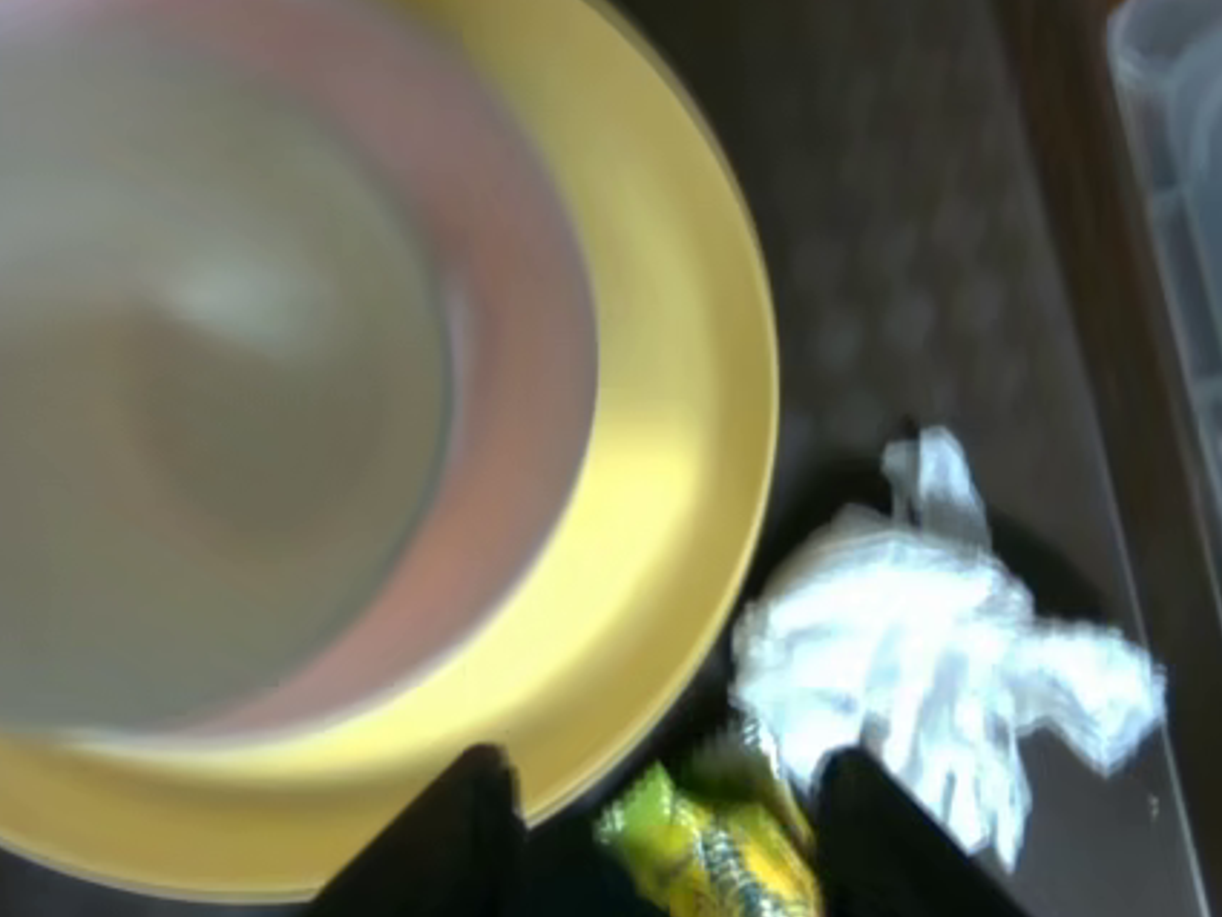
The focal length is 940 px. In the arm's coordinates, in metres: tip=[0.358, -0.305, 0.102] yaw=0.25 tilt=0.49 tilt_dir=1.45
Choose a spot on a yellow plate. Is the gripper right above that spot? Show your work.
Yellow plate: at (228, 826)
Going straight down, the gripper lands at: (559, 635)
Error right in the picture: about -0.063 m
Error up in the picture: about -0.034 m
Picture right, in the arm's axes = (cos(yaw), sin(yaw)) = (cos(0.25), sin(0.25)) = (0.969, 0.247)
Picture up, in the arm's axes = (-sin(yaw), cos(yaw)) = (-0.247, 0.969)
Move = error right * picture right + error up * picture up = -0.063 * (0.969, 0.247) + (-0.034) * (-0.247, 0.969) = (-0.053, -0.049) m
Target = tip + move = (0.358, -0.305) + (-0.053, -0.049) = (0.305, -0.354) m
Length of the move = sqrt((-0.053)^2 + (-0.049)^2) = 0.072 m
Lined up (within 0.02 m)? 0.072 >= 0.02, so no
